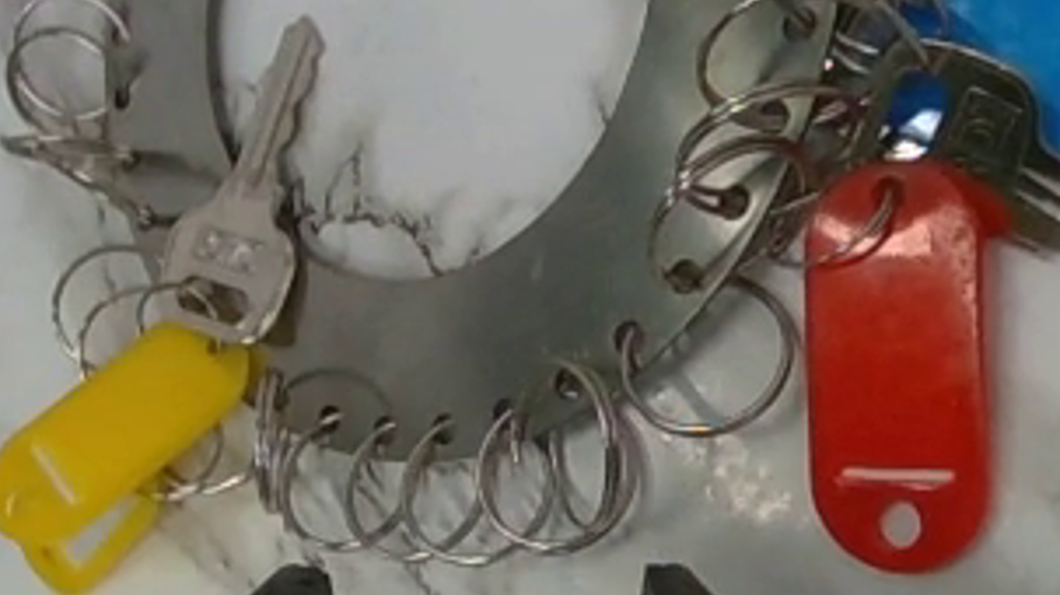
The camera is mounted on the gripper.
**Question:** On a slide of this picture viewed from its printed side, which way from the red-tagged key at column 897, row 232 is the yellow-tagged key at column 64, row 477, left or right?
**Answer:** left

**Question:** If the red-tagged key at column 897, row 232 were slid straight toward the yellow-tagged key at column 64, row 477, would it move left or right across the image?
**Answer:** left

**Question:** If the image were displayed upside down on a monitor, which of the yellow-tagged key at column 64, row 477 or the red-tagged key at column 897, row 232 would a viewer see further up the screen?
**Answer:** the yellow-tagged key

